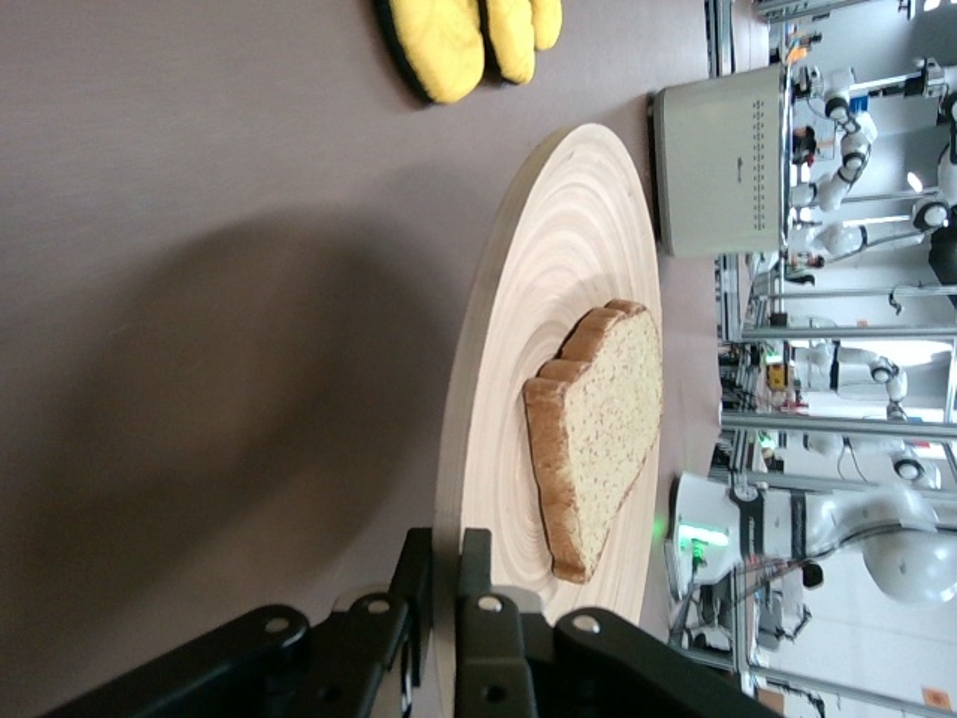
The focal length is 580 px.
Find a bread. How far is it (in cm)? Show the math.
Position in the image: (592, 400)
Edge pixels: (592, 310), (592, 573)
Size in the image = 573 - 310 = 263 px
Actual size ≈ 13.4 cm
Distance from the camera = focal length × actual size / size in the image = 580 × 13.4 / 263 = 29.6 cm
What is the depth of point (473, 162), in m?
0.39
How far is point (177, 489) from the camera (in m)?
0.20
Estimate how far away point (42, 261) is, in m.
0.17
